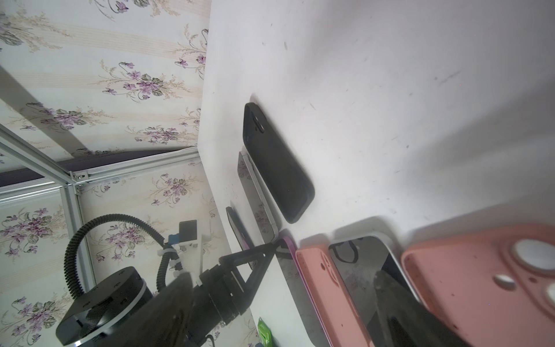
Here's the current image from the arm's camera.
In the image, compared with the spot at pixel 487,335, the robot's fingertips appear higher.
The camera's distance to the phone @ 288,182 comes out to 235 millimetres.
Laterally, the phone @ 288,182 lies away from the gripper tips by 9 millimetres right.
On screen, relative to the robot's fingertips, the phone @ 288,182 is higher.
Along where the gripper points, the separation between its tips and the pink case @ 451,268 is 15 millimetres.
